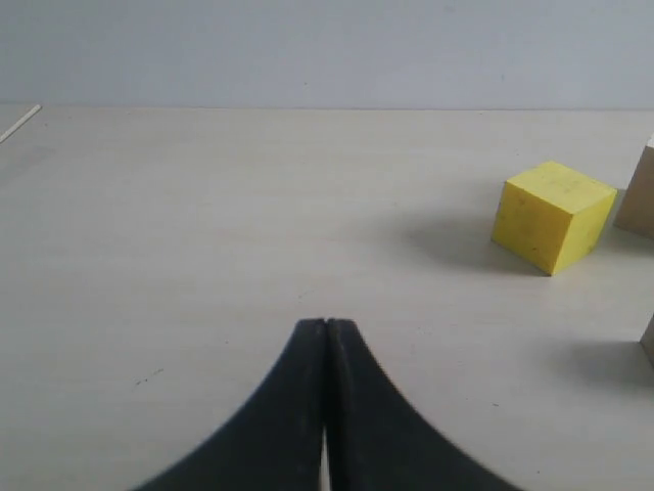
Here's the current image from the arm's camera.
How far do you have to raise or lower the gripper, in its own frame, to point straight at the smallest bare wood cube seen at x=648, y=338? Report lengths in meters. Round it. The TCP, moving up or down in the gripper's frame to center on the smallest bare wood cube seen at x=648, y=338, needs to go 0.12 m down.
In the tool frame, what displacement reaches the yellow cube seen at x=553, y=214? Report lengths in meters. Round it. The hand-frame displacement from the fingertips to the yellow cube seen at x=553, y=214 is 0.17 m to the right, 0.05 m down and 0.25 m forward.
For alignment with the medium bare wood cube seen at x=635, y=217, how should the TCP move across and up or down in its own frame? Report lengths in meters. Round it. To line the gripper up with the medium bare wood cube seen at x=635, y=217 in its own frame, it should move 0.27 m to the right and 0.08 m down.
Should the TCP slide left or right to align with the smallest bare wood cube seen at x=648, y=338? Pretty sure it's right.
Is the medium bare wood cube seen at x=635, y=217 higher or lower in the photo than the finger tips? The medium bare wood cube seen at x=635, y=217 is higher in the photo.
